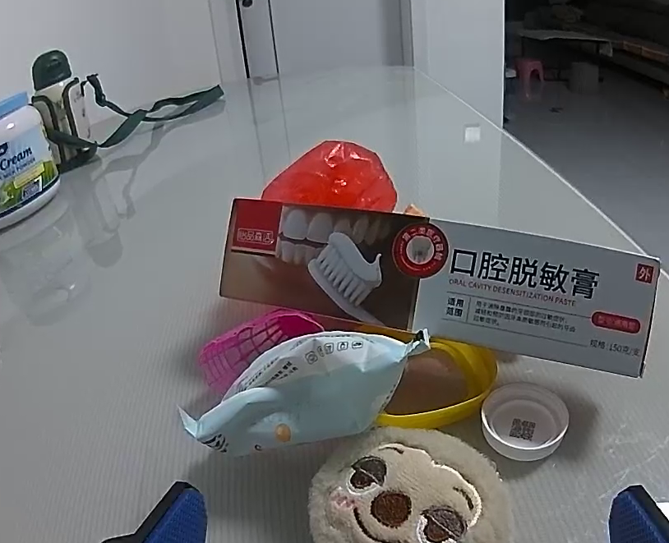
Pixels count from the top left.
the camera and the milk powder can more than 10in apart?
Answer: Yes.
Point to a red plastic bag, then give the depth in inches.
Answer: column 331, row 176, 11.3in
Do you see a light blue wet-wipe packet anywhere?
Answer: Yes.
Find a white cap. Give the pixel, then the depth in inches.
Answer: column 524, row 424, 8.3in
